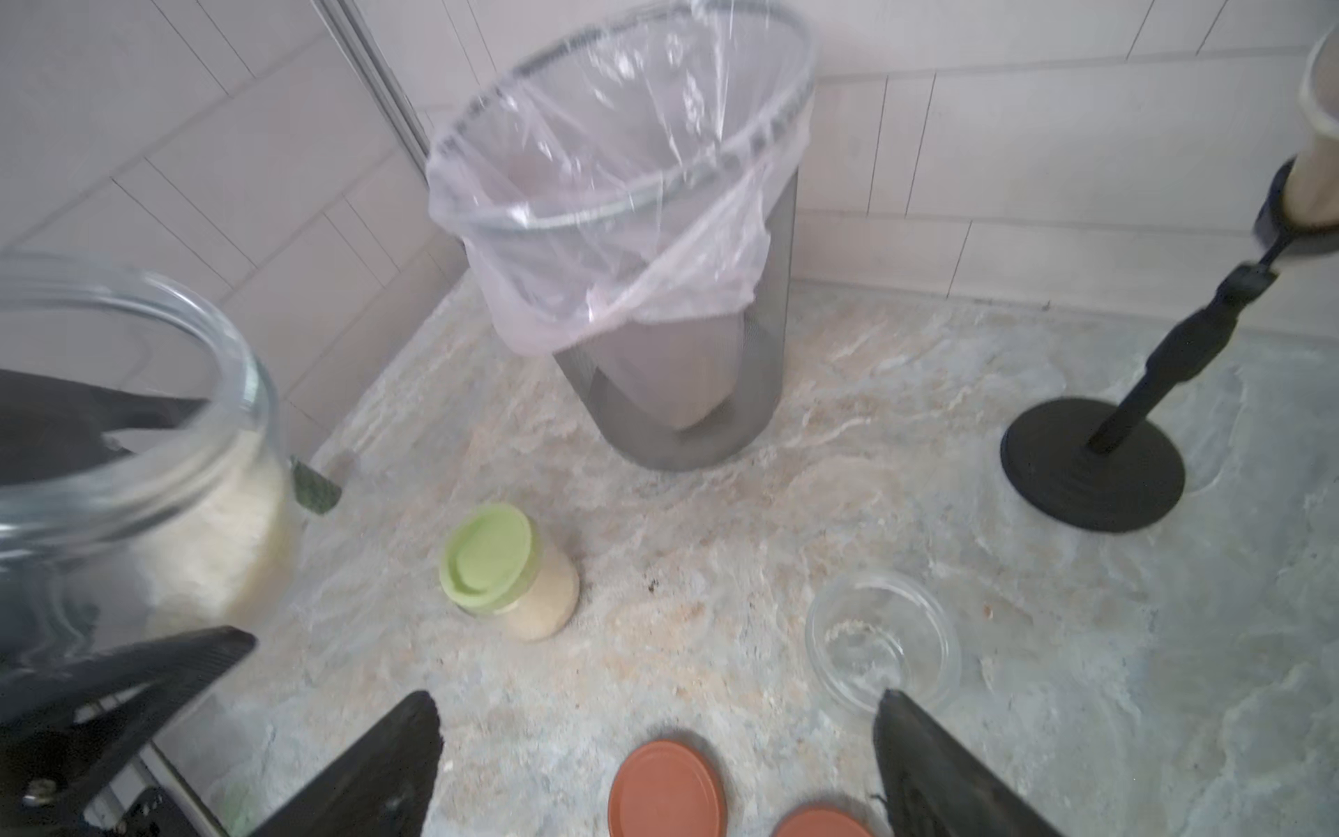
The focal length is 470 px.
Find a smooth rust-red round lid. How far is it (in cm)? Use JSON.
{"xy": [667, 797], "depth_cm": 33.4}
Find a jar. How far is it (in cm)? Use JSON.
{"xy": [509, 577], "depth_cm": 34.5}
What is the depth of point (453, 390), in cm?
63.1
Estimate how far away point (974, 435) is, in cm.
42.3
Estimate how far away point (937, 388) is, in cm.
45.6
